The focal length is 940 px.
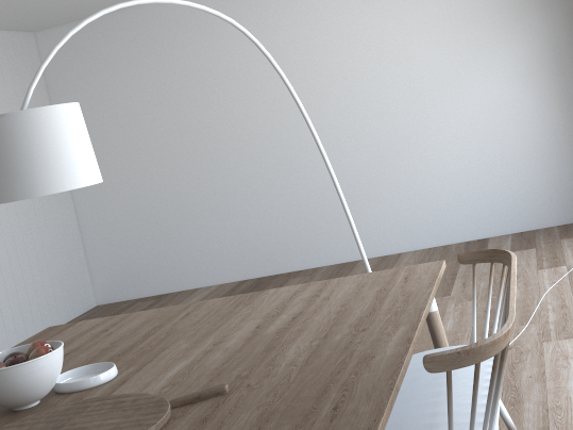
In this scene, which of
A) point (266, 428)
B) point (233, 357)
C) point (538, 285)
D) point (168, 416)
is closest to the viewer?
point (266, 428)

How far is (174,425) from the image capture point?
2465 mm

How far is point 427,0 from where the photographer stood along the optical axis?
8378 mm

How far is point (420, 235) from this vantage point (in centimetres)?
873

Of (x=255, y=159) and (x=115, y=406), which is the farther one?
(x=255, y=159)

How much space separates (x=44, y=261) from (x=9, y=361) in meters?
6.00

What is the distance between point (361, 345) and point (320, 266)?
6.16m

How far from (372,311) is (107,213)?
6544 mm

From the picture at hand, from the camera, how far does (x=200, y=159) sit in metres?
9.13

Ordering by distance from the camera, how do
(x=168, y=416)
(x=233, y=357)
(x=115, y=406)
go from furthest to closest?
(x=233, y=357) → (x=115, y=406) → (x=168, y=416)

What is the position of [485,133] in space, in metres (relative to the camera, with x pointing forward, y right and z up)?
(8.44, 1.78, 0.73)

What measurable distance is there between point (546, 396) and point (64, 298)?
228 inches

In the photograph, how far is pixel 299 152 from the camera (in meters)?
8.89

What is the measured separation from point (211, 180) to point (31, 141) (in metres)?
6.08

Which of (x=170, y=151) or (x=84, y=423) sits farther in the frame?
(x=170, y=151)

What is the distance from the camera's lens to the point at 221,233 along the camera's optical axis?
362 inches

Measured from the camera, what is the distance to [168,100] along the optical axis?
912 centimetres

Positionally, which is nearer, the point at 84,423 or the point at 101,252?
the point at 84,423

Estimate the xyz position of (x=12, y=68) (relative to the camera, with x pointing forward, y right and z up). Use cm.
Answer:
(883, -261, 139)

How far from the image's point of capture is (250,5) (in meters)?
8.78

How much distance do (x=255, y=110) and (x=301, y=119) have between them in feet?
1.50

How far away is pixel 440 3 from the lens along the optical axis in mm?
8360

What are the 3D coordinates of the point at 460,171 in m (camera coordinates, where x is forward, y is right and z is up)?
(8.55, 1.58, 0.39)
